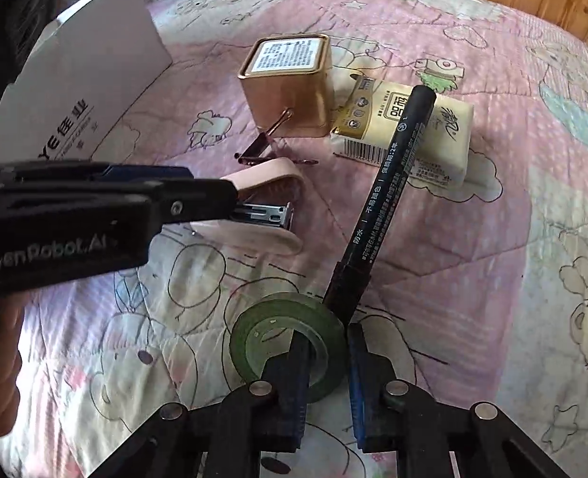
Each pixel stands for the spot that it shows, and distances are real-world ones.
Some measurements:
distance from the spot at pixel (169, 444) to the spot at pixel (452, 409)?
7.7 cm.
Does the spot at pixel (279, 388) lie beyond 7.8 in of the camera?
No.
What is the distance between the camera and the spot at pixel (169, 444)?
5.3 cm.
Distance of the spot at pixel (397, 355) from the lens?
11.9 cm.
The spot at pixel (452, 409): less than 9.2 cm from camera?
Yes.
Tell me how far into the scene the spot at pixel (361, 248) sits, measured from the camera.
11.8 cm.
